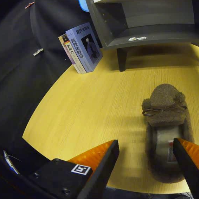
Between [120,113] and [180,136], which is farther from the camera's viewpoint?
[120,113]

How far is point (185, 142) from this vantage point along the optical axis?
101mm

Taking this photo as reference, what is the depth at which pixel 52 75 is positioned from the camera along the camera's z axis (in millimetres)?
944

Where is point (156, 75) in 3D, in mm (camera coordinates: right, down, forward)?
(176, -88, 324)

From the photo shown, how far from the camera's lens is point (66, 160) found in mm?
261

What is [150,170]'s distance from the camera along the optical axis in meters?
0.16

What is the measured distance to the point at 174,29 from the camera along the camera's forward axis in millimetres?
274

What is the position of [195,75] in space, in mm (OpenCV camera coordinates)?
(276, -83, 248)

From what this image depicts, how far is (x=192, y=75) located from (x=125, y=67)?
0.843 ft

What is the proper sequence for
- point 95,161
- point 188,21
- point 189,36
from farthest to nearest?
point 188,21
point 189,36
point 95,161

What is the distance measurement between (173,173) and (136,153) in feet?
0.28

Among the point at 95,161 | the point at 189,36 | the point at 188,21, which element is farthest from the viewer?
the point at 188,21

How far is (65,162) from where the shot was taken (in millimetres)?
88

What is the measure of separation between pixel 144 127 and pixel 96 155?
153mm

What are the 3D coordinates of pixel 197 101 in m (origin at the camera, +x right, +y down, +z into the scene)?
(0.222, 0.007, 0.197)

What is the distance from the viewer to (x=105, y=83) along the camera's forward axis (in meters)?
0.41

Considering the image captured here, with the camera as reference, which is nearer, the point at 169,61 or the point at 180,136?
the point at 180,136

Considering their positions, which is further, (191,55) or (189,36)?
(191,55)

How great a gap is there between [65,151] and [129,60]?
466mm

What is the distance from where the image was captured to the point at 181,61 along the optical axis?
12.59 inches

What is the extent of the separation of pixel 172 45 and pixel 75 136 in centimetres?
61.8

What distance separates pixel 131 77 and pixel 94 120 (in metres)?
0.20

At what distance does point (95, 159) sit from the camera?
10.3cm
